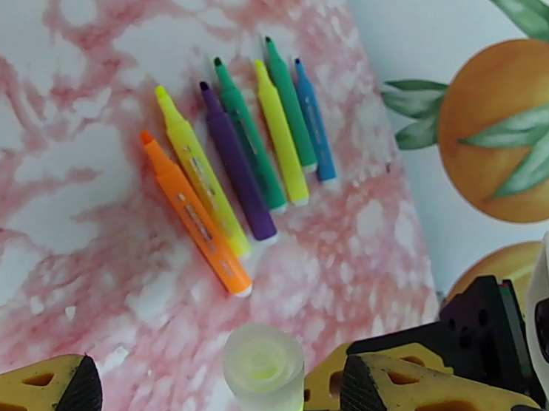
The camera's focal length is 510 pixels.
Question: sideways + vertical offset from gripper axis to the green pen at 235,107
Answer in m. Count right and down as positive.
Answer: (+0.029, +0.065)

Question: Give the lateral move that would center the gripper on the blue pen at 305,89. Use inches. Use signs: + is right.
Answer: +3.9

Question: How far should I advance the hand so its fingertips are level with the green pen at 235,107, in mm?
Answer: 266

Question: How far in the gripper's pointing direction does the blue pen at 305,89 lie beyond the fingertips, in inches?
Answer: 14.0

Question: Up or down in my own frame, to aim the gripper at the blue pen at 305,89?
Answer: down

